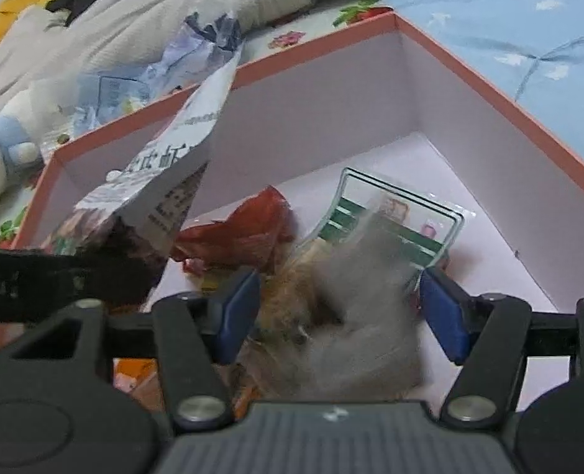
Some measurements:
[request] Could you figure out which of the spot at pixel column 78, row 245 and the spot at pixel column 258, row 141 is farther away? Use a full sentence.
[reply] When the spot at pixel column 78, row 245 and the spot at pixel column 258, row 141 are compared by camera distance, the farther is the spot at pixel column 258, row 141.
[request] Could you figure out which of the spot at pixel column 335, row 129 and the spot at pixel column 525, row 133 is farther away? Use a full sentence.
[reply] When the spot at pixel column 335, row 129 and the spot at pixel column 525, row 133 are compared by camera distance, the farther is the spot at pixel column 335, row 129.
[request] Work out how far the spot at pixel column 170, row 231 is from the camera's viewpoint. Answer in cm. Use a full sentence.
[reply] Measured from the camera, the spot at pixel column 170, row 231 is 19.1 cm away.
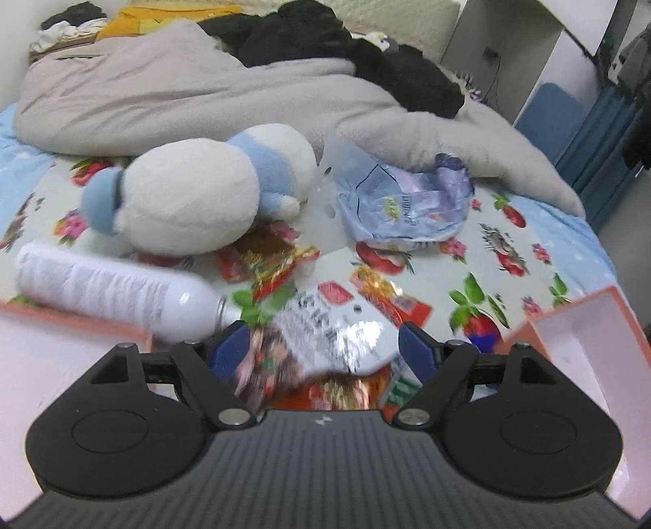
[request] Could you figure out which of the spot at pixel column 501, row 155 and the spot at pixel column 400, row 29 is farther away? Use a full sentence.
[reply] When the spot at pixel column 501, row 155 and the spot at pixel column 400, row 29 are compared by camera distance, the farther is the spot at pixel column 400, row 29.
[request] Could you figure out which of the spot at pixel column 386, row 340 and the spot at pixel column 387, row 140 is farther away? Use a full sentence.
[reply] When the spot at pixel column 386, row 340 and the spot at pixel column 387, row 140 are compared by camera distance, the farther is the spot at pixel column 387, row 140.
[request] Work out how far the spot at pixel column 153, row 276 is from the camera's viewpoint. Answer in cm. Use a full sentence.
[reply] Measured from the camera, the spot at pixel column 153, row 276 is 21.3 cm away.
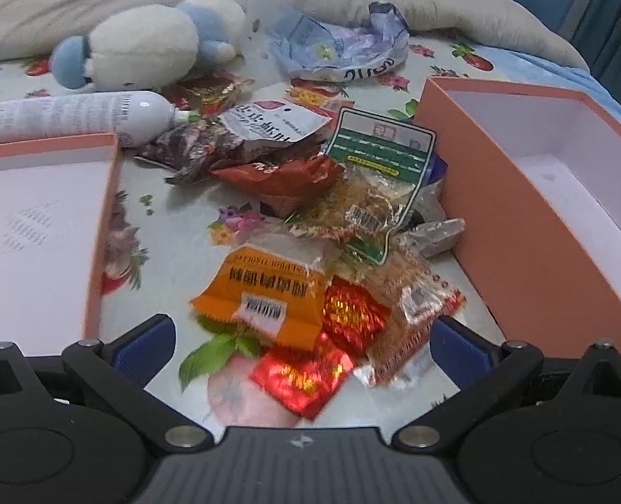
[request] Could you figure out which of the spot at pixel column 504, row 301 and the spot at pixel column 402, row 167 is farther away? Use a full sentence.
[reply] When the spot at pixel column 504, row 301 and the spot at pixel column 402, row 167 are compared by camera distance, the farther is the spot at pixel column 402, row 167.
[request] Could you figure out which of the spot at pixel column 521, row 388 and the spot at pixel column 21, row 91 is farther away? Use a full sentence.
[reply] When the spot at pixel column 521, row 388 and the spot at pixel column 21, row 91 are compared by camera distance, the farther is the spot at pixel column 21, row 91.
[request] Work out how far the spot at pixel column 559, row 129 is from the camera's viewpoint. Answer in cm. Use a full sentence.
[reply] Measured from the camera, the spot at pixel column 559, row 129 is 47.4 cm away.
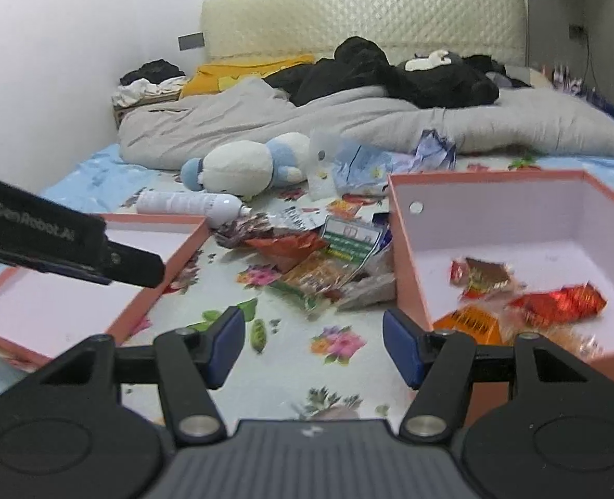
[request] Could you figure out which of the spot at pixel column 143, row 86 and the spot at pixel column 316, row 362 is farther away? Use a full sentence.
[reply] When the spot at pixel column 143, row 86 and the spot at pixel column 316, row 362 are compared by camera distance, the farther is the spot at pixel column 143, row 86.
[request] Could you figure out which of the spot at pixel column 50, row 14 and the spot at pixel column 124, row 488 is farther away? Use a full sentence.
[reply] When the spot at pixel column 50, row 14 and the spot at pixel column 124, row 488 are compared by camera distance, the farther is the spot at pixel column 50, row 14.
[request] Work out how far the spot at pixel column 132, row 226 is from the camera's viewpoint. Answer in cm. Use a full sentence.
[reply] Measured from the camera, the spot at pixel column 132, row 226 is 67.3 cm away.
